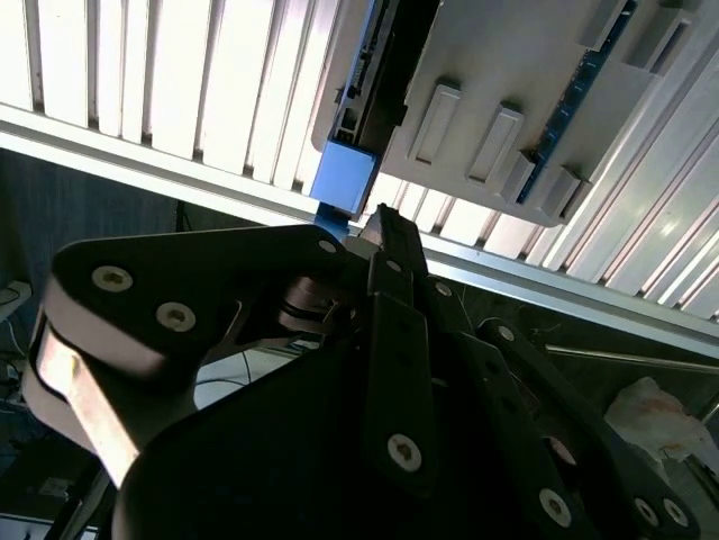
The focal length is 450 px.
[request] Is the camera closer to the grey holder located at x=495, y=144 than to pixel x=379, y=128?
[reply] nope
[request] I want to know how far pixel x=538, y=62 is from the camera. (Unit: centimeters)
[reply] approximately 29 centimeters
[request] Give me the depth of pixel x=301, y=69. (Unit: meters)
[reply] approximately 0.30 meters
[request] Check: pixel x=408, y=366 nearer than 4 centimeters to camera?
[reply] nope
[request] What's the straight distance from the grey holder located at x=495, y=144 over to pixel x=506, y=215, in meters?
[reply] approximately 0.07 meters
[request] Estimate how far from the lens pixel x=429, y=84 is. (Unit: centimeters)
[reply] approximately 30 centimeters
